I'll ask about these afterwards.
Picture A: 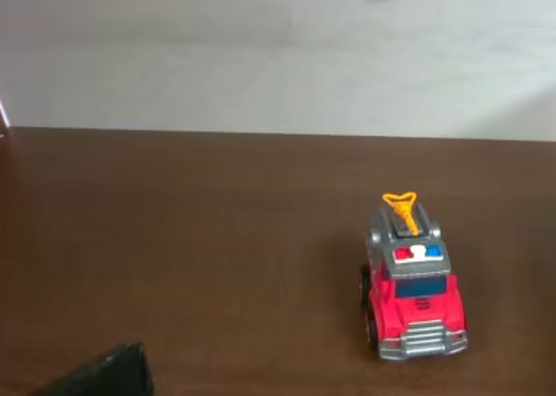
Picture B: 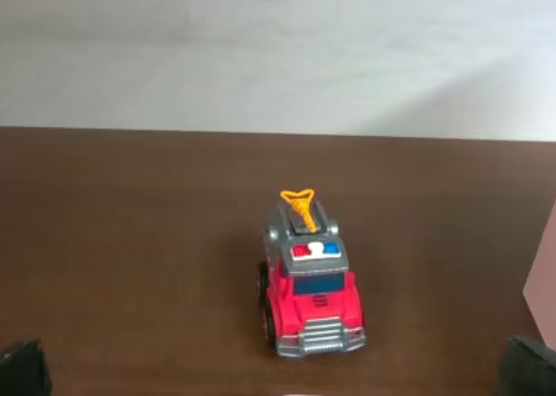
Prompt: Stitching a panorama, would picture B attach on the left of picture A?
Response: no

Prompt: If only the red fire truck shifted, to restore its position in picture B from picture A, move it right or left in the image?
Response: left

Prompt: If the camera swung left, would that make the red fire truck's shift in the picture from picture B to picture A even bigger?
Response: yes

